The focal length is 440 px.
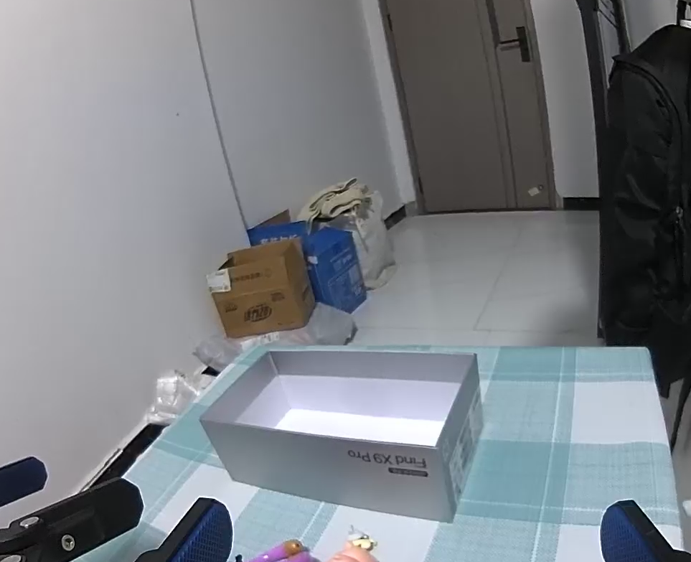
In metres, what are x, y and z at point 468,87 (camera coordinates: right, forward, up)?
(0.639, 2.298, 1.135)

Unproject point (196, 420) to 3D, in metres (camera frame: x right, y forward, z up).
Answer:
(-0.152, 0.411, -0.132)

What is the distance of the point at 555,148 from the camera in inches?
86.64

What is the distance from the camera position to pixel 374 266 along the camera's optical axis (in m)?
1.763

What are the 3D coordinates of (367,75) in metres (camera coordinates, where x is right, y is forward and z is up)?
(0.079, 2.356, 1.188)

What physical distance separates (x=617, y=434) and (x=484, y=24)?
8.127 feet

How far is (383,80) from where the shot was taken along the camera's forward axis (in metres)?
2.467

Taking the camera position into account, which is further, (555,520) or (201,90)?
(201,90)

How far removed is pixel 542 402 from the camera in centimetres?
31.0

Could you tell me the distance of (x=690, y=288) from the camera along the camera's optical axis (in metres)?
0.378

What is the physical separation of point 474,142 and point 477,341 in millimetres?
1594

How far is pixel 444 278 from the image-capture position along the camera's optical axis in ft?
5.609

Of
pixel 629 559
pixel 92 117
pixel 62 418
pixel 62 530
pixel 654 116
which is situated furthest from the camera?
pixel 92 117

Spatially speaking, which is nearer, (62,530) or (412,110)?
(62,530)

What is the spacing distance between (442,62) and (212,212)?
167.7 centimetres

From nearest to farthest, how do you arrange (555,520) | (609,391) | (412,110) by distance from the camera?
(555,520), (609,391), (412,110)

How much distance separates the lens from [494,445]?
28.2 cm

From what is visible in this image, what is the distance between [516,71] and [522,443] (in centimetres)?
238.6

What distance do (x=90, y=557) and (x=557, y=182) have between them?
8.408 ft

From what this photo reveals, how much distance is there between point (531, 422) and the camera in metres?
0.292

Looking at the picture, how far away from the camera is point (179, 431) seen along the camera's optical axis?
401 mm

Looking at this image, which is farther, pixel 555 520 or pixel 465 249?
pixel 465 249

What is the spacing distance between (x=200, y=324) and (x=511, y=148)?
1906mm
